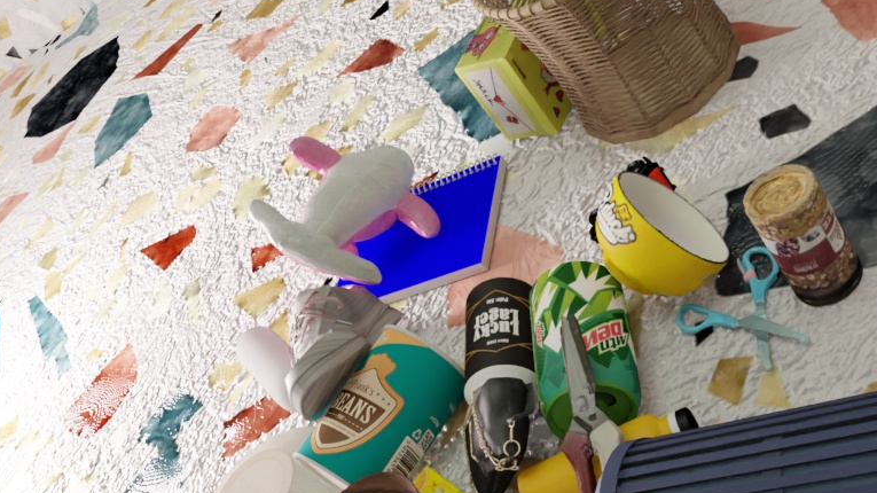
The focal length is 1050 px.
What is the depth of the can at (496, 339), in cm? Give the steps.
Opposite edges: (524, 281), (467, 400)
Real size: about 11.8 cm
Size in pixels = sqrt((524 - 467)^2 + (400 - 281)^2) = 132 px
Depth = focal length * real size / size in pixels = 1050 * 11.8 / 132 = 93.9 cm
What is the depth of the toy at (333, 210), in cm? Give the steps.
Opposite edges: (250, 215), (437, 215)
Real size: about 20.4 cm
Size in pixels = 437 - 250 = 187 px
Depth = focal length * real size / size in pixels = 1050 * 20.4 / 187 = 114.5 cm
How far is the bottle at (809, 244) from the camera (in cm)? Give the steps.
Opposite edges: (766, 171), (840, 301)
Real size: about 11.3 cm
Size in pixels = sqrt((840 - 766)^2 + (301 - 171)^2) = 150 px
Depth = focal length * real size / size in pixels = 1050 * 11.3 / 150 = 79.1 cm
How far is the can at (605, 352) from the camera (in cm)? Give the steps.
Opposite edges: (589, 261), (616, 424)
Real size: about 13.7 cm
Size in pixels = sqrt((616 - 589)^2 + (424 - 261)^2) = 165 px
Depth = focal length * real size / size in pixels = 1050 * 13.7 / 165 = 87.2 cm
